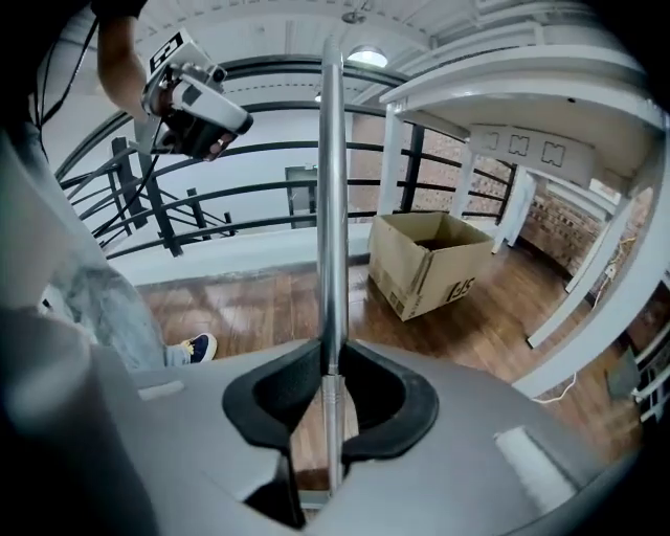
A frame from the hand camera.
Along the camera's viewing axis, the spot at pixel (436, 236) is 74cm out.
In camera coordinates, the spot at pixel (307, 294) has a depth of 68cm.
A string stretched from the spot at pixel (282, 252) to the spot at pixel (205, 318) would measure 48cm.
